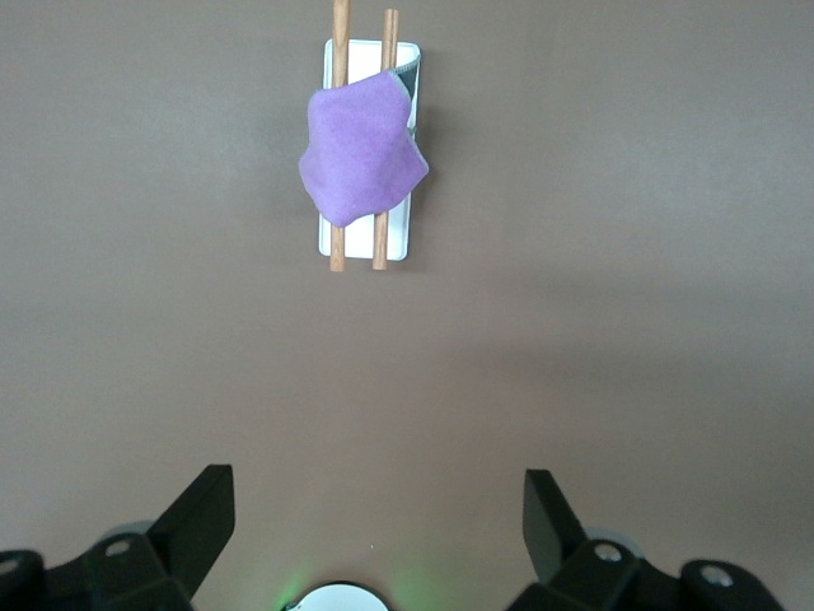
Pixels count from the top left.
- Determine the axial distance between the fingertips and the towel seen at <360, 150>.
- 11.6 in.
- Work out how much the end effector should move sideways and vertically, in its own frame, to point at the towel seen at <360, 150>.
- 1.4 in left, then 7.1 in up.
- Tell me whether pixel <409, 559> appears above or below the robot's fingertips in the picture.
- Below.
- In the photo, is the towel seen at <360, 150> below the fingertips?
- No.
